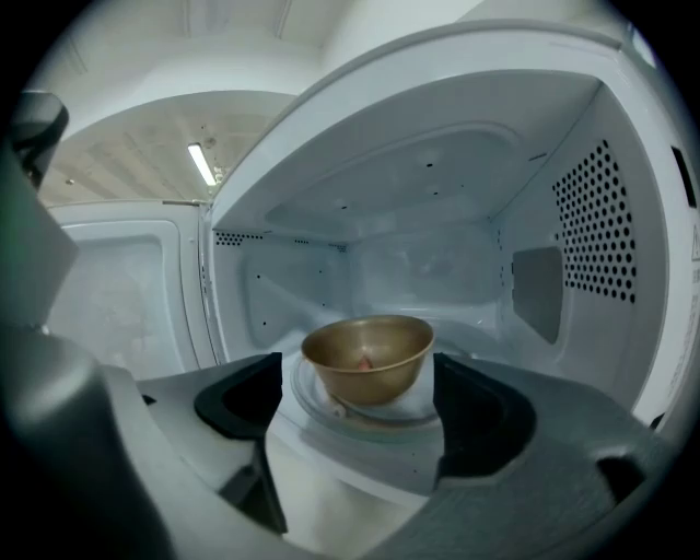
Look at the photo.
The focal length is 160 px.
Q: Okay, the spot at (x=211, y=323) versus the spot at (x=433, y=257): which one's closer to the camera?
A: spot at (x=211, y=323)
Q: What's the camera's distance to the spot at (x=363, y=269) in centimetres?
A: 37.8
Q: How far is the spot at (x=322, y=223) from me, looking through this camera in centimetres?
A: 22.4
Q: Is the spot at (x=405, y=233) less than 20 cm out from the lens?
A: no
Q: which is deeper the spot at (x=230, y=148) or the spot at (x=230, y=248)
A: spot at (x=230, y=148)
